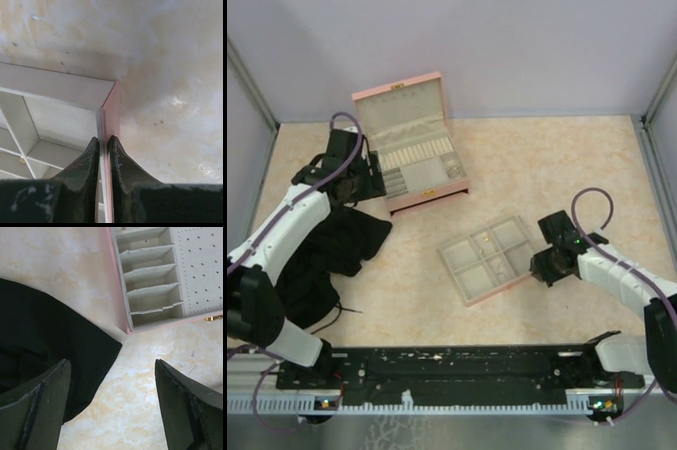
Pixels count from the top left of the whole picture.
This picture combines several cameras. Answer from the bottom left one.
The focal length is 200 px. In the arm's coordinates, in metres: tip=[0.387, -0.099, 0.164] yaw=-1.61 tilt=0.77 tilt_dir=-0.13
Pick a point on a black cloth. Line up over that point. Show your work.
Black cloth: at (28, 329)
Where the gripper would land: (102, 342)
Offset right in the picture ≈ -0.091 m
Offset up in the picture ≈ 0.020 m
Picture right, in the arm's axes = (cos(yaw), sin(yaw)) = (cos(-1.61), sin(-1.61)) = (-0.039, -0.999)
Picture up, in the arm's axes = (-sin(yaw), cos(yaw)) = (0.999, -0.039)
Move = offset right * picture right + offset up * picture up = -0.091 * (-0.039, -0.999) + 0.020 * (0.999, -0.039) = (0.024, 0.090) m
New position = tip + move = (0.387, -0.099) + (0.024, 0.090) = (0.411, -0.009) m
Length of the move = sqrt(0.024^2 + 0.090^2) = 0.093 m
Lined up before moving (within 0.02 m)? 0.093 >= 0.02, so no
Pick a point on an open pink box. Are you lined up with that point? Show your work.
Open pink box: at (218, 269)
Where the gripper would land: (102, 342)
Offset right in the picture ≈ 0.125 m
Offset up in the picture ≈ 0.089 m
Picture right, in the arm's axes = (cos(yaw), sin(yaw)) = (cos(-1.61), sin(-1.61)) = (-0.039, -0.999)
Picture up, in the arm's axes = (-sin(yaw), cos(yaw)) = (0.999, -0.039)
Move = offset right * picture right + offset up * picture up = 0.125 * (-0.039, -0.999) + 0.089 * (0.999, -0.039) = (0.084, -0.128) m
New position = tip + move = (0.387, -0.099) + (0.084, -0.128) = (0.471, -0.227) m
Length of the move = sqrt(0.084^2 + (-0.128)^2) = 0.153 m
Lined up (within 0.02 m)? 0.153 >= 0.02, so no
